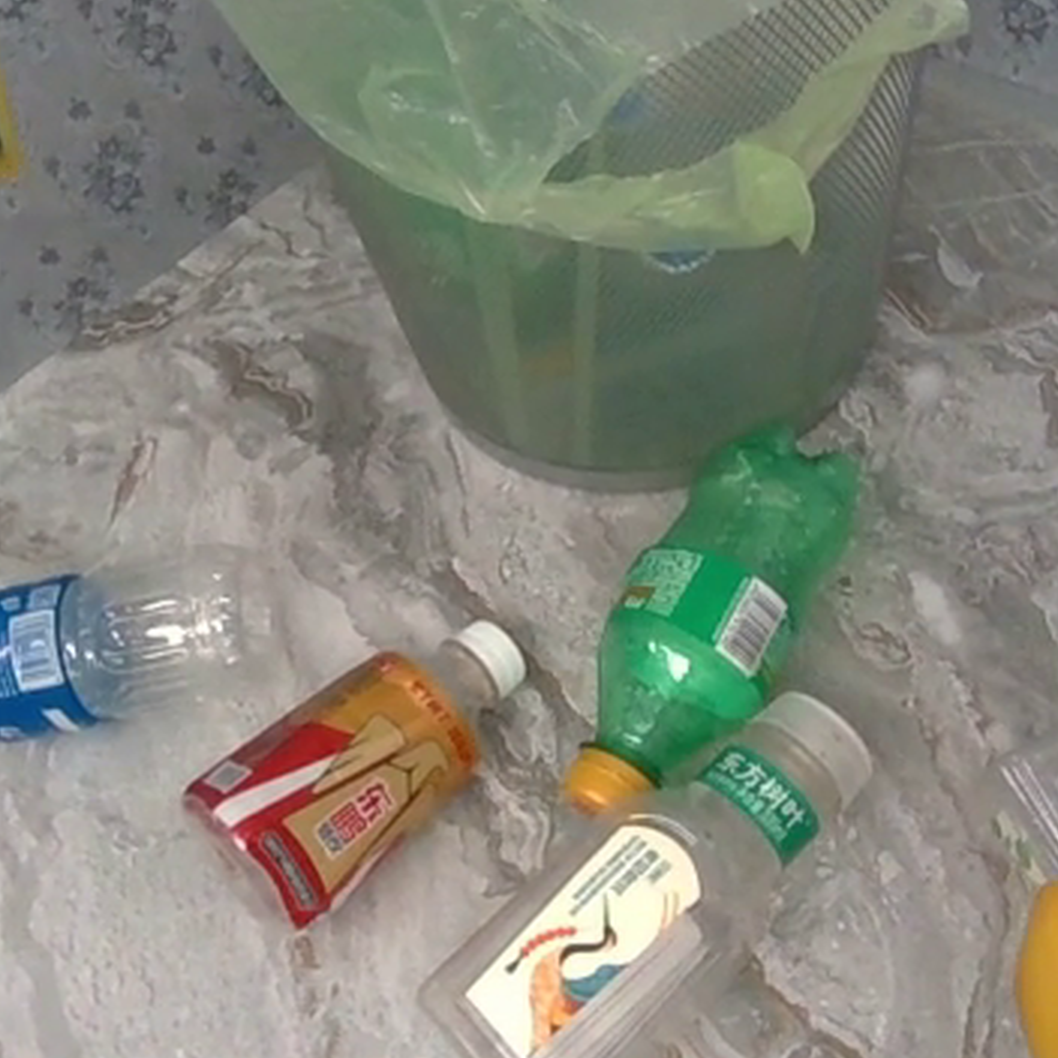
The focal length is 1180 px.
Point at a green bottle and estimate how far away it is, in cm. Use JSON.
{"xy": [698, 638], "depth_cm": 39.5}
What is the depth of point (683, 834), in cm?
36.0
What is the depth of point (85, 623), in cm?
47.1
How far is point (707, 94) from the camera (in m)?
0.315
